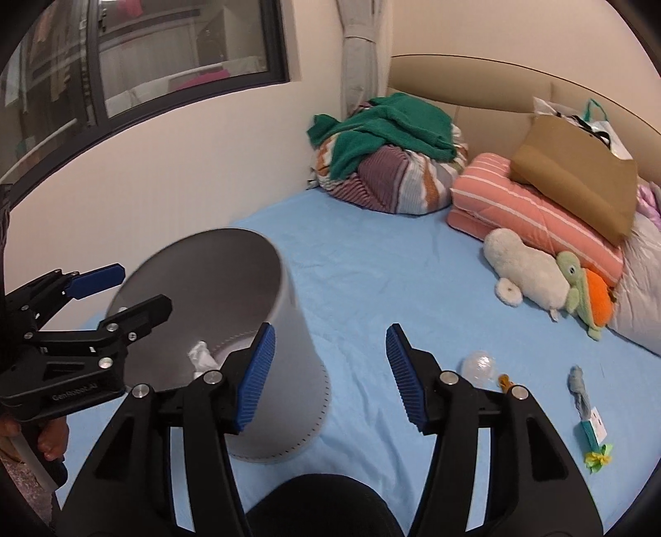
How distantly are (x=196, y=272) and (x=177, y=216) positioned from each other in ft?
1.925

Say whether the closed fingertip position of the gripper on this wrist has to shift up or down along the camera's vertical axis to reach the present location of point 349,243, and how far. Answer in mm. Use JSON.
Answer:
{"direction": "up", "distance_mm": 104}

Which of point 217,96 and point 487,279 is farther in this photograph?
point 217,96

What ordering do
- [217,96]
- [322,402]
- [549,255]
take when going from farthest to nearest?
[217,96], [549,255], [322,402]

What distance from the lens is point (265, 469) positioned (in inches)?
11.82

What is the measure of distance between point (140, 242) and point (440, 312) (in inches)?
36.42

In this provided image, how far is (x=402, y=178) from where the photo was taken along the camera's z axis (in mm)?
736

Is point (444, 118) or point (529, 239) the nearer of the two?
point (529, 239)

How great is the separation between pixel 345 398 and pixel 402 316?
0.215 m

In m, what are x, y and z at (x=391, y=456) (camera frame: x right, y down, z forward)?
(0.096, 0.293, 0.304)

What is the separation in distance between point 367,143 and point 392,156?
105 millimetres

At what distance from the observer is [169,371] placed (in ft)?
1.049

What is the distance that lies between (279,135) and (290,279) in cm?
88.3

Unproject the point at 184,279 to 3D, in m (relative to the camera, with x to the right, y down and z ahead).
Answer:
(-0.205, 0.019, 0.320)

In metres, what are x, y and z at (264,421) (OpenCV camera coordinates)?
(-0.068, 0.162, 0.224)

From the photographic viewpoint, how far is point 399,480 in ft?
0.886

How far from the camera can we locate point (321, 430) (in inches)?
13.98

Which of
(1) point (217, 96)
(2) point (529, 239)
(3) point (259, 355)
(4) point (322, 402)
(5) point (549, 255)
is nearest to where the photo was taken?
(3) point (259, 355)

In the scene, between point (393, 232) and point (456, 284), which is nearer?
point (456, 284)

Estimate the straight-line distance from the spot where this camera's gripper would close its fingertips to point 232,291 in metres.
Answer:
0.272

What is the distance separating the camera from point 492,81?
0.707 m

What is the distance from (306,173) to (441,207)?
0.596 metres

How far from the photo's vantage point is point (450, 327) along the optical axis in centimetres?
48.3

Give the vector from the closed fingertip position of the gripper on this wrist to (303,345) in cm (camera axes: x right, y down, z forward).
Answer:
(-2.8, 4.4, 12.3)

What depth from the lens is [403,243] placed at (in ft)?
2.380

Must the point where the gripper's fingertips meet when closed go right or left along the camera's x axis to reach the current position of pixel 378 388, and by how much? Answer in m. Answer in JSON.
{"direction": "right", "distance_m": 0.084}

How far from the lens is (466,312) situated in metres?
0.506
